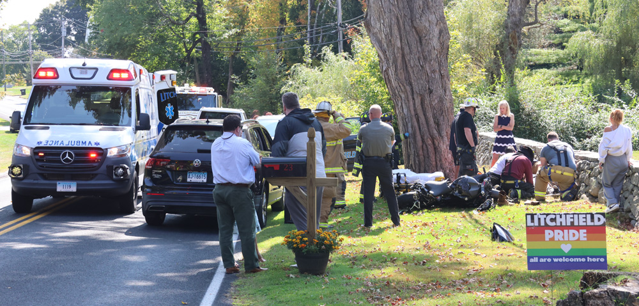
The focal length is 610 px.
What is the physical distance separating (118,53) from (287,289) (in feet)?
146

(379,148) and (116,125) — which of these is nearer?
(379,148)

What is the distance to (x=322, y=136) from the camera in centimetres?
820

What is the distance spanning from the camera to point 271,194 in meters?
11.5

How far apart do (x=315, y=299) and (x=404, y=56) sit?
27.6 feet

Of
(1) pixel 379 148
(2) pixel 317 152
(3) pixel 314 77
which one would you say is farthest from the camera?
(3) pixel 314 77

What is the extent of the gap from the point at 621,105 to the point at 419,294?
2254 cm

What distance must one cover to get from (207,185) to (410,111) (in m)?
5.74

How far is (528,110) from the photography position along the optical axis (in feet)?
65.6

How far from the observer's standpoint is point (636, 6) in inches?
1201

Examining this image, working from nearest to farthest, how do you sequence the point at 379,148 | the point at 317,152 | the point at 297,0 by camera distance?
the point at 317,152 < the point at 379,148 < the point at 297,0

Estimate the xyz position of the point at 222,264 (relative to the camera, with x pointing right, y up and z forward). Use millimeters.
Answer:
(-1275, -1458, 8031)

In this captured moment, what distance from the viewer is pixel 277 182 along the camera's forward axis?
7227 millimetres

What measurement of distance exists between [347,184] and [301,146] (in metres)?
9.09

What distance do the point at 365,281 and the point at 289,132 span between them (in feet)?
6.90

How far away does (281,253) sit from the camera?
8.63 m

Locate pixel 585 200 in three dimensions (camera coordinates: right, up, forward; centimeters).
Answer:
(488, -87, 1125)

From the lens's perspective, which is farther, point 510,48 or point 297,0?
point 297,0

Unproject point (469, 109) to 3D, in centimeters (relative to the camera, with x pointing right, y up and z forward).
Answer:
(301, 88, 1235)

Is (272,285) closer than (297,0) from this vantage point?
Yes

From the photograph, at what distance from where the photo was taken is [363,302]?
610 cm

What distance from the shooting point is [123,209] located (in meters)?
12.1

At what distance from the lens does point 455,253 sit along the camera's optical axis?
808 centimetres
